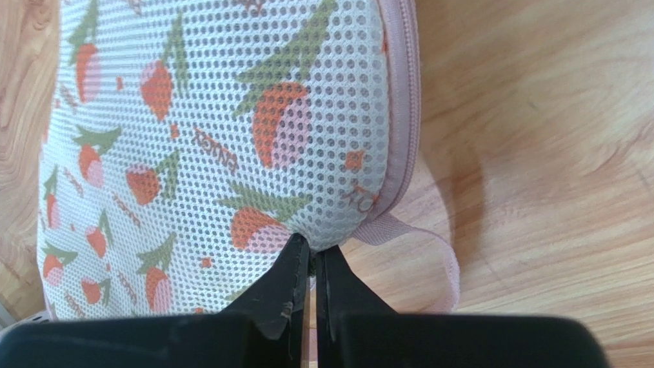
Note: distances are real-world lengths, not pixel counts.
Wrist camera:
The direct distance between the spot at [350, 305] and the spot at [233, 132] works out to 8.8 centimeters.
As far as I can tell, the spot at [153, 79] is 17.4 centimeters from the camera.
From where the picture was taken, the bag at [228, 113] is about 15.1 centimeters away.
